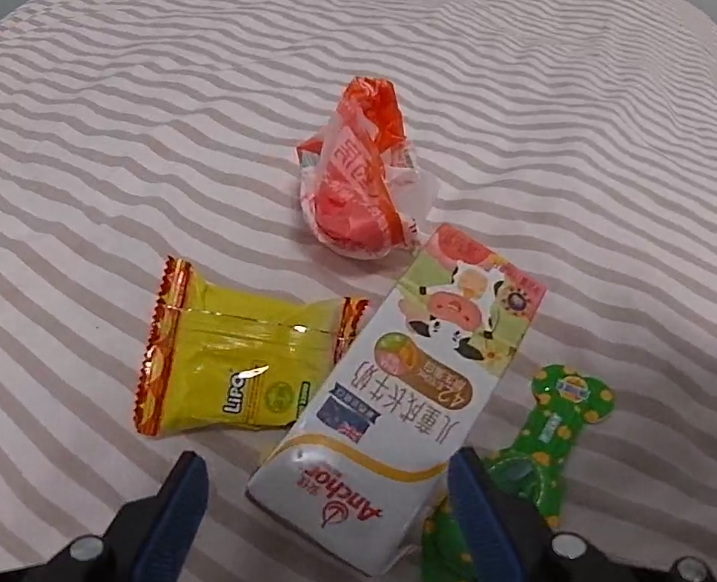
closer: the spot at 489,16 or the spot at 79,298	The spot at 79,298
the spot at 677,352 camera distance	17.5 centimeters
sensor-to-spot at 669,437 distance	15.0 centimeters
nearer to lens (the spot at 453,338 / the spot at 417,198)	The spot at 453,338
the spot at 692,215 camera depth	23.7 centimeters
